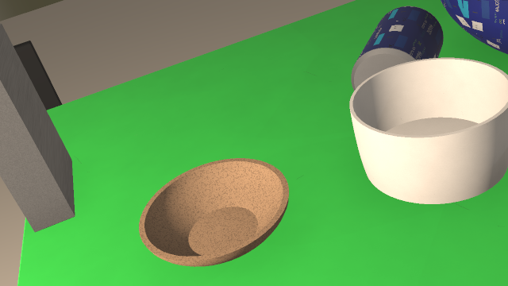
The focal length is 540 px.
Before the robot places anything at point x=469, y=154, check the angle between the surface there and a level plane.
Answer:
89 deg.
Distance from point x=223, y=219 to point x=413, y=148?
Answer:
0.172 m.
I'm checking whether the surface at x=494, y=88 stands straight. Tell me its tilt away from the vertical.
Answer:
1 deg.
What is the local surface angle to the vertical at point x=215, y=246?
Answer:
90 deg.
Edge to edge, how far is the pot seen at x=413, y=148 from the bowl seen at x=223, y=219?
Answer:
0.067 m.
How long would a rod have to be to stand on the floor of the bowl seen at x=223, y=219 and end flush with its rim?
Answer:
0.029 m.
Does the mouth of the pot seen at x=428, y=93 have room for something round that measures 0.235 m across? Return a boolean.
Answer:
False
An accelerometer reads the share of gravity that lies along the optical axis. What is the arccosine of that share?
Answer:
59 deg.
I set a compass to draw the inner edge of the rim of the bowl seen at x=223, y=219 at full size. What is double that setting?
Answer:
0.117 m.
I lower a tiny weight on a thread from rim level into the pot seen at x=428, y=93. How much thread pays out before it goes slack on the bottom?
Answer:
0.059 m.
